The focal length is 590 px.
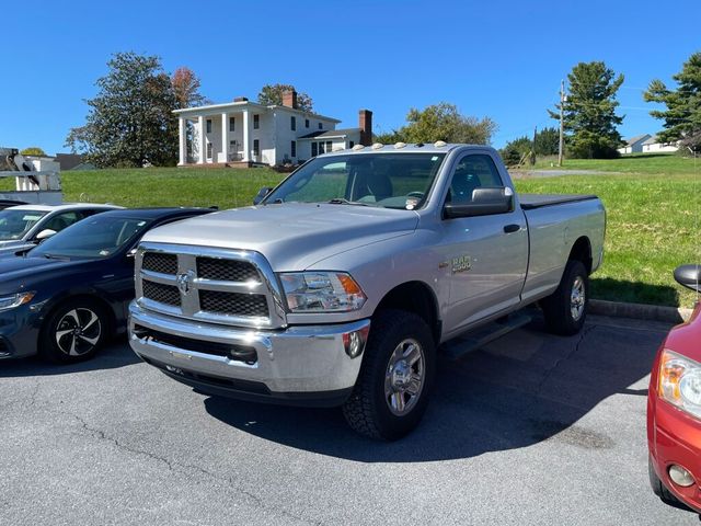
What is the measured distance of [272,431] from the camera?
13.3ft

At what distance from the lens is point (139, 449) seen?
3.73 m

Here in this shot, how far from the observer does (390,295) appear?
12.8 ft

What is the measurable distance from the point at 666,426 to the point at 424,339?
5.35 feet

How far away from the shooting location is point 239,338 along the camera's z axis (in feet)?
11.1

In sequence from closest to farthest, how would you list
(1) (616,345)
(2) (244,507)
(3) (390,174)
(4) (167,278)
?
(2) (244,507), (4) (167,278), (3) (390,174), (1) (616,345)

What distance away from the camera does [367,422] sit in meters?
3.67

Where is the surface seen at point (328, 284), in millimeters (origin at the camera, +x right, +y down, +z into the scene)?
(-130, 124, 3396)

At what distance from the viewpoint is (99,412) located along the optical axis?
4336 mm

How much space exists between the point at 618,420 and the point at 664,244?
21.5 feet

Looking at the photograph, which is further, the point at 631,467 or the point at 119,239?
the point at 119,239

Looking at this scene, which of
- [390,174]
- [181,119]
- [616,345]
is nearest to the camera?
[390,174]

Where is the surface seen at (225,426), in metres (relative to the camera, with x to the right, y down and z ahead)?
(-0.88, 1.14, 4.10)

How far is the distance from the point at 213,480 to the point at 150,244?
1.60 meters

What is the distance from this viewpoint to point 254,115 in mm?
51375

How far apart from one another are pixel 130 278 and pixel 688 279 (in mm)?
4994

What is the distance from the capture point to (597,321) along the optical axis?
7285mm

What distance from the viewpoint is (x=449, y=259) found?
427 cm

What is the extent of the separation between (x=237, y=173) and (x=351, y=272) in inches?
1334

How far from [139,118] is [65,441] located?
61.2 metres

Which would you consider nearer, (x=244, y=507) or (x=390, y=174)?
(x=244, y=507)

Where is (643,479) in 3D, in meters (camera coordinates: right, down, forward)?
(1.71, 1.26, 3.42)

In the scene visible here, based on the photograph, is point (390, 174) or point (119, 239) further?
point (119, 239)
